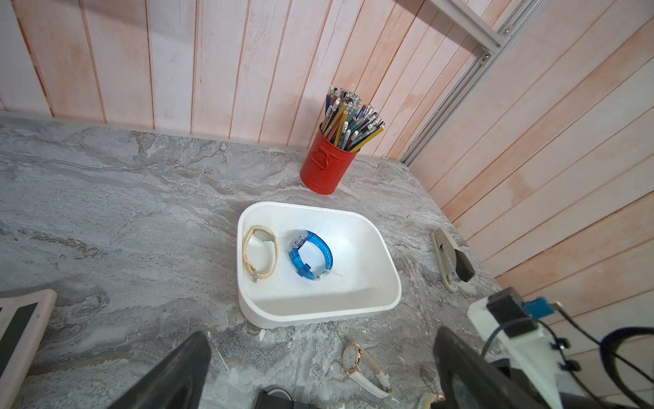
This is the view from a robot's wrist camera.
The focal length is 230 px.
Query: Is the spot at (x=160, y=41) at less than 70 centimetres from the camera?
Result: yes
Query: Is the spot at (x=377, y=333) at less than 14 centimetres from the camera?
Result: no
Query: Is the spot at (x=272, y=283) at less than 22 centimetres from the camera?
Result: no
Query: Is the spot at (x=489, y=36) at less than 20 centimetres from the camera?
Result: no
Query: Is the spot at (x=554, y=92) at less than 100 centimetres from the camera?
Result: yes
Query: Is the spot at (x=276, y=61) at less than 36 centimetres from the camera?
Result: no
